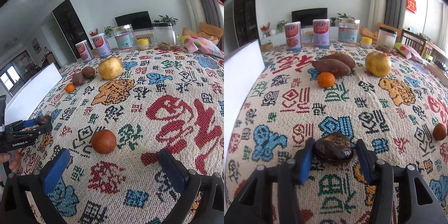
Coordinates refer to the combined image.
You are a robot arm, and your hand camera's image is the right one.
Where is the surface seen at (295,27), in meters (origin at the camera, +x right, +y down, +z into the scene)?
(-0.150, -0.315, 0.280)

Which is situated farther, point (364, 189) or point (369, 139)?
point (369, 139)

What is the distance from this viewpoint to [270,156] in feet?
0.350

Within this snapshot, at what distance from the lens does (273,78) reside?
0.700ft

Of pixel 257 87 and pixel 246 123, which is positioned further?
pixel 257 87

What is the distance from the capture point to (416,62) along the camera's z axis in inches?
15.25

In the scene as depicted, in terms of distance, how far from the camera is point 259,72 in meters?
0.227

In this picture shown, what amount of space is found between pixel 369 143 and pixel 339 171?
0.051 meters

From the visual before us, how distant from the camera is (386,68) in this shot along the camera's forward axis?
7.87 inches

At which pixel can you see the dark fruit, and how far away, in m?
(334, 149), 0.097 m

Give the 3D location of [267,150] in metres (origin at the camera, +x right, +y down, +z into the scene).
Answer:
(-0.089, 0.050, 0.111)

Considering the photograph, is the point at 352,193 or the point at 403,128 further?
the point at 403,128

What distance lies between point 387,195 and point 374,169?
2.9cm

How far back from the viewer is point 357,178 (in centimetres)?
9.8

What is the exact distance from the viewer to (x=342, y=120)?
0.148m

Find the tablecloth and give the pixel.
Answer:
(354, 107)

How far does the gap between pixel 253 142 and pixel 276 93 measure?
102 millimetres

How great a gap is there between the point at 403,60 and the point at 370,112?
369mm

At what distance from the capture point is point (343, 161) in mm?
95
